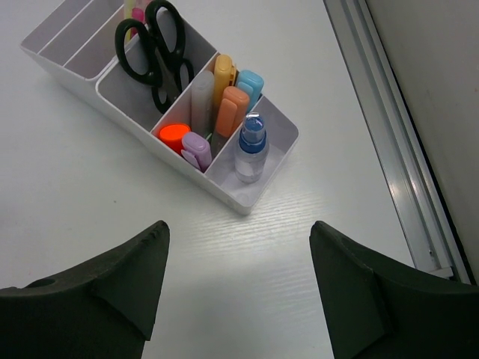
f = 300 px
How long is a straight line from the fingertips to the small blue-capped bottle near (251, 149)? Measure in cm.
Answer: Distance is 10 cm.
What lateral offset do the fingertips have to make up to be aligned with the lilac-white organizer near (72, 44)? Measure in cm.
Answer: Roughly 16 cm left for the lilac-white organizer near (72, 44).
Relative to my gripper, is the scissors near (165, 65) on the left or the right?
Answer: That's left.
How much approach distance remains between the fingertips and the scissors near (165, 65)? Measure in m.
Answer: 0.16 m from the fingertips.
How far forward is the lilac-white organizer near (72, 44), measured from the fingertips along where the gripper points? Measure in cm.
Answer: Estimated 21 cm.
